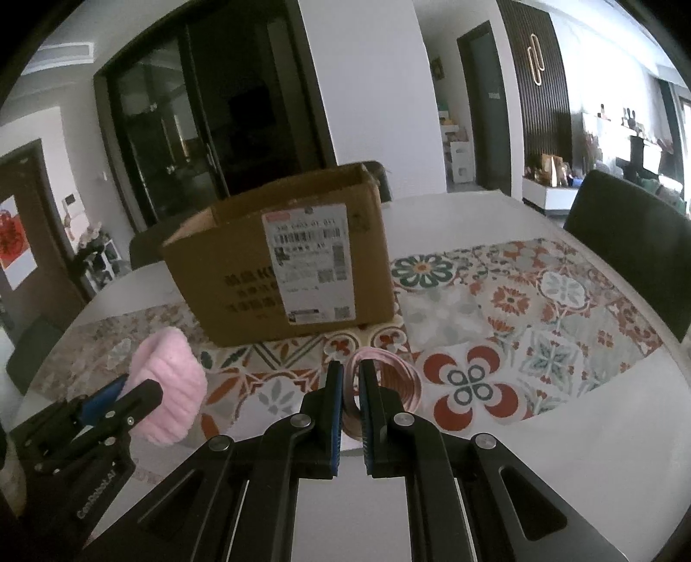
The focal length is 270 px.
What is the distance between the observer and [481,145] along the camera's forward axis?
2.721m

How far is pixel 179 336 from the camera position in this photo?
0.164 meters

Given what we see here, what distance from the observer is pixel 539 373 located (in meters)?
0.195

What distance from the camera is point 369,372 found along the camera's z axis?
101 millimetres

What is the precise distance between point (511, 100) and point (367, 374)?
2868mm

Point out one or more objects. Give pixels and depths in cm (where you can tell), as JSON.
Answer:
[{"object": "dark chair", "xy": [635, 241]}, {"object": "cardboard box", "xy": [285, 267], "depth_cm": 24.7}]

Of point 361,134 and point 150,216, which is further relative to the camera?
point 150,216

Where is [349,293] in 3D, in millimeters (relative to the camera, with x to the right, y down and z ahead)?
(0, -4, 269)

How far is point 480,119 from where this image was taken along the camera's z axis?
8.236ft

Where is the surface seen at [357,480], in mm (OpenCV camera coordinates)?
(6, 135, 164)

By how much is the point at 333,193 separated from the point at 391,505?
0.800 feet

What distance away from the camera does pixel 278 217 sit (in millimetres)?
217

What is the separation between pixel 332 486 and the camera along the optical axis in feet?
0.534

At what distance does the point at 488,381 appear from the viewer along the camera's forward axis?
207 mm

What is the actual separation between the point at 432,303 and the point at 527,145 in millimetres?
2563

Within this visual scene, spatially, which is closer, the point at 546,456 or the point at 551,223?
the point at 546,456

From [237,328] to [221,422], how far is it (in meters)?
0.112

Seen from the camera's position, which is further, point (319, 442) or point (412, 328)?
point (412, 328)
